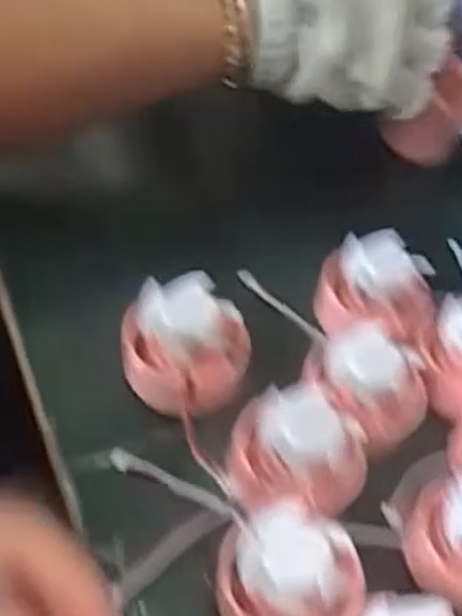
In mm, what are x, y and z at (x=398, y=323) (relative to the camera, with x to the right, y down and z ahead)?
(84, 8, 426)

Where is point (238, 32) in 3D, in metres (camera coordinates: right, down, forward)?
(0.004, -0.132, 0.432)

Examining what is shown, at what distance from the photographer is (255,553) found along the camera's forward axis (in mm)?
295

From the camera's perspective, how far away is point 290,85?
18.12 inches

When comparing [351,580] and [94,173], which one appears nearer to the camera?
[351,580]

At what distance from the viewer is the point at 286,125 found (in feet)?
1.61

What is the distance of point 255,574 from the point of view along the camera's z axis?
296mm

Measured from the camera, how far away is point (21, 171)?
1.517 feet

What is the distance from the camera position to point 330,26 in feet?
1.44

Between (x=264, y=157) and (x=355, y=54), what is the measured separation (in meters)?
0.09

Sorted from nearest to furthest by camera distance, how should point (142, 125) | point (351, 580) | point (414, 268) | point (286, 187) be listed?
point (351, 580), point (414, 268), point (142, 125), point (286, 187)

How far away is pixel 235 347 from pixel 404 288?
0.315ft

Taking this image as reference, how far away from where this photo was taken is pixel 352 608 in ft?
1.01

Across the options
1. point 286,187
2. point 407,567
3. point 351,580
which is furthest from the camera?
point 286,187

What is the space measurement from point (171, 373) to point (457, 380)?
135 mm

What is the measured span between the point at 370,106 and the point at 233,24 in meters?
0.09

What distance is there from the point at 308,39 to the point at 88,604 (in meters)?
0.31

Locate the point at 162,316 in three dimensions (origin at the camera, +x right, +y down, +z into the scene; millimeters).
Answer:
(-29, 4, 377)

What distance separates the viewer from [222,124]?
491 millimetres

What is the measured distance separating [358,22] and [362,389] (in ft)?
0.65

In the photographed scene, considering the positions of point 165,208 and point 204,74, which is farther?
point 165,208

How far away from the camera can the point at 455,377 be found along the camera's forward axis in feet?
1.31

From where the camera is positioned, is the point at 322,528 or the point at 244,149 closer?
the point at 322,528
